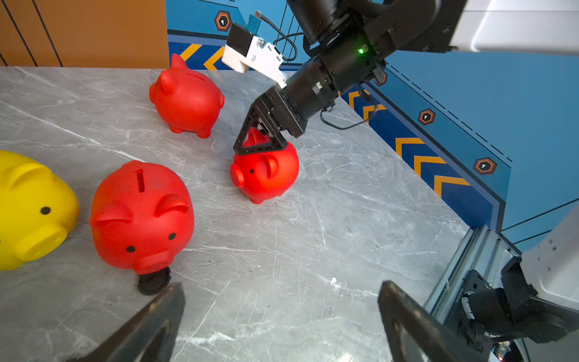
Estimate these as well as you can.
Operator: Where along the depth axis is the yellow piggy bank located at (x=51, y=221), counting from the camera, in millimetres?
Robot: 201
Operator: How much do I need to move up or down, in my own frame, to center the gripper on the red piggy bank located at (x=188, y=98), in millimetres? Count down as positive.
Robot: -45
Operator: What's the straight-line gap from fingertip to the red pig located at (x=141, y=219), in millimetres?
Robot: 172
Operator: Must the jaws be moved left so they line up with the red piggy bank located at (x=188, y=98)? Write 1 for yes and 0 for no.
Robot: 1
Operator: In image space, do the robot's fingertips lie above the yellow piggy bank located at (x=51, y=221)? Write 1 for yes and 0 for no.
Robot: 0
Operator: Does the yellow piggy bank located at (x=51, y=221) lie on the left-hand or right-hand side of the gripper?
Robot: left
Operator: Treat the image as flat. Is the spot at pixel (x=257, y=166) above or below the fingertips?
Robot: above
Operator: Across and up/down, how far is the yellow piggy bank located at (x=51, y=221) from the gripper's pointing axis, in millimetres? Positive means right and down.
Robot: (-230, 39)
